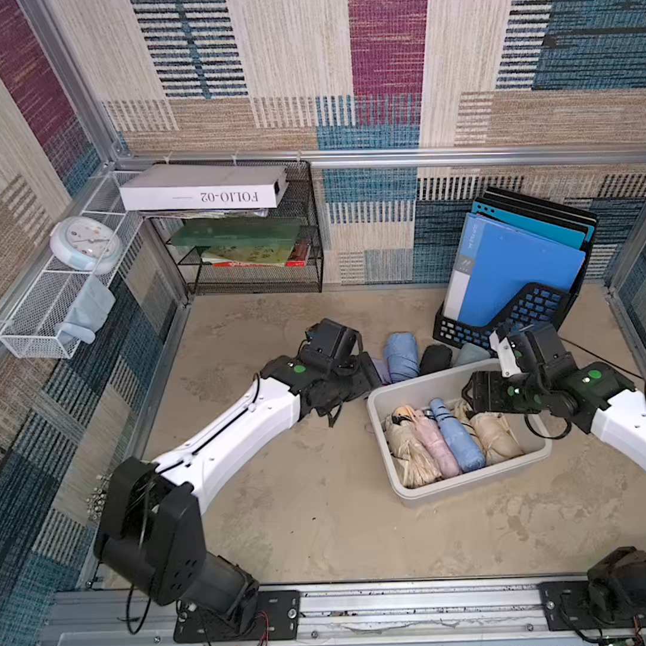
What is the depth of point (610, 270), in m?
1.25
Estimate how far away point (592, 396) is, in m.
0.55
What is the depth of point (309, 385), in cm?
58.3
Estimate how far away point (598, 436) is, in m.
0.55
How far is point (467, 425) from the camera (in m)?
0.92
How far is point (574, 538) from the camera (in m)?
0.82
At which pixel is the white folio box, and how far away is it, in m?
(159, 187), 0.812 m
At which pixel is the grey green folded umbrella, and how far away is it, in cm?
(469, 353), 105.1 cm
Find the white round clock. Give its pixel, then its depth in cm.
(93, 244), 77.0 cm
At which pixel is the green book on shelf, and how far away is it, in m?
(191, 232), 0.994 m
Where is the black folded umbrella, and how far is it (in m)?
(436, 357), 1.063 m
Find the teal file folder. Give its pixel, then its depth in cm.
(573, 232), 89.3 cm
